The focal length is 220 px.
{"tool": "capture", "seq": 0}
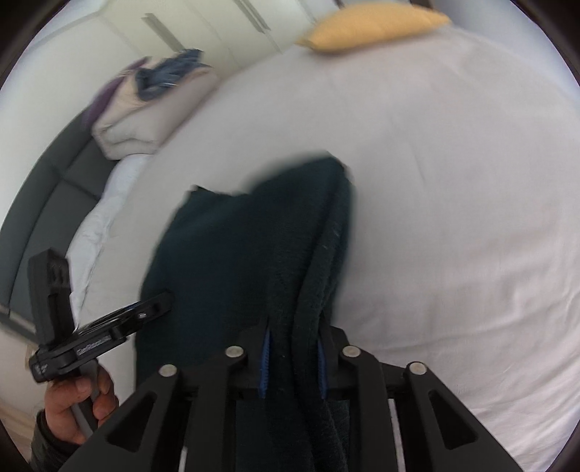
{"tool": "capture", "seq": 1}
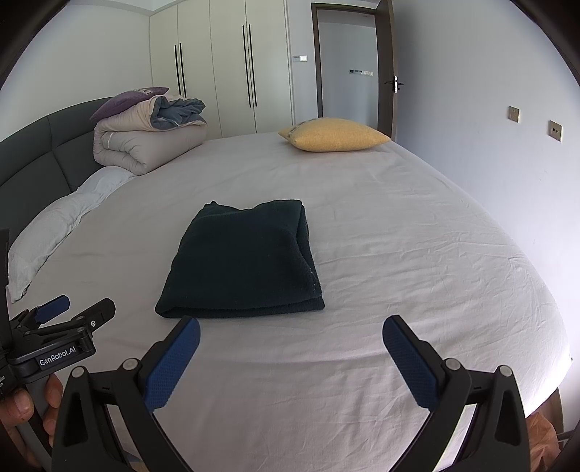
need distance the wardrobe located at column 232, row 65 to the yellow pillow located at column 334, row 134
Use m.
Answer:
roughly 1.938 metres
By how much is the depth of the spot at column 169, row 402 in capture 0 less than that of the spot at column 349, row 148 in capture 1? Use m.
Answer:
0.807 metres
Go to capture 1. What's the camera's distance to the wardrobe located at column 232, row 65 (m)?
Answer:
roughly 1.702 metres
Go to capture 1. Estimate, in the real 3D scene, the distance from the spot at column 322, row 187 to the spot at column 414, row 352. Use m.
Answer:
roughly 0.565 metres
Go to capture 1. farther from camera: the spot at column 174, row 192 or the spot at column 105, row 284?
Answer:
the spot at column 174, row 192
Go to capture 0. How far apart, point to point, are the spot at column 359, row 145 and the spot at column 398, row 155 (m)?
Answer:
roughly 0.049 metres
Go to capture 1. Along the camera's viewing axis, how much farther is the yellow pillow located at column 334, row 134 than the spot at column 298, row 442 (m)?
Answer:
roughly 0.644 metres
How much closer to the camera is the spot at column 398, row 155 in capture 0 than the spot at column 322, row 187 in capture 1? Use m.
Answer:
0.410 metres
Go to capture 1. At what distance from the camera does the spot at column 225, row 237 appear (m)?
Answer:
roughly 0.378 metres
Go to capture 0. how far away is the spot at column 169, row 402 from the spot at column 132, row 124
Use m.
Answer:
roughly 1.218 metres
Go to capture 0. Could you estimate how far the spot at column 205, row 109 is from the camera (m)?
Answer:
roughly 0.771 metres
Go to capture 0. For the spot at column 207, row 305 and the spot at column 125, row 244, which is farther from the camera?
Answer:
the spot at column 125, row 244
